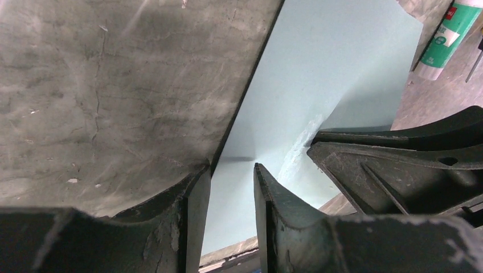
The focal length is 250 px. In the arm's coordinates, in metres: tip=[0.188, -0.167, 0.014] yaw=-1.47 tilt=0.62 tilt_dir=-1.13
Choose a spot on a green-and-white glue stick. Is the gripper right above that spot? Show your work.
Green-and-white glue stick: at (432, 65)
Spot straight below the gripper: (224, 159)
Error right in the image: about 0.200 m
Error up in the image: about 0.023 m
Image right, in the arm's axes = (cos(yaw), sin(yaw)) = (cos(-1.47), sin(-1.47)) = (0.101, -0.995)
Image up, in the arm's axes = (-sin(yaw), cos(yaw)) = (0.995, 0.101)
Move = error right * image right + error up * image up = 0.200 * (0.101, -0.995) + 0.023 * (0.995, 0.101) = (0.043, -0.197) m
Goal = tip + move = (0.188, -0.167) + (0.043, -0.197) = (0.231, -0.364) m
Distance to move = sqrt(0.043^2 + (-0.197)^2) = 0.202 m
Lined up (within 0.02 m)? 0.202 >= 0.02, so no
